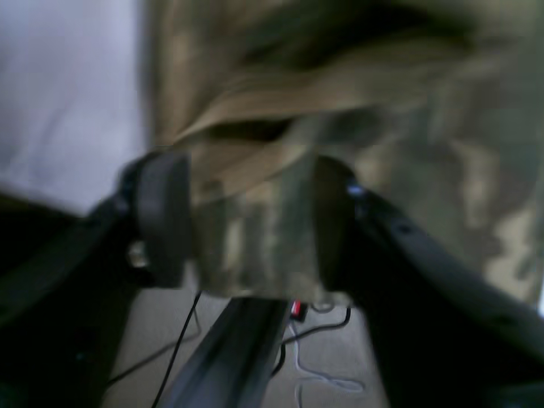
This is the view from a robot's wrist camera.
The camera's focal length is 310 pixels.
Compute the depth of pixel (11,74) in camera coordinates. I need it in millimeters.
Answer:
248mm
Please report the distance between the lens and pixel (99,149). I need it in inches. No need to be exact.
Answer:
10in
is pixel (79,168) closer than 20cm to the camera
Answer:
nope
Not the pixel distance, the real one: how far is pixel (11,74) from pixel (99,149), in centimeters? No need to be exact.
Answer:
11cm
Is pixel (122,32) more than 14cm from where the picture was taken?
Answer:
yep
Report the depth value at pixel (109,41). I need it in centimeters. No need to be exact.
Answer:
22cm
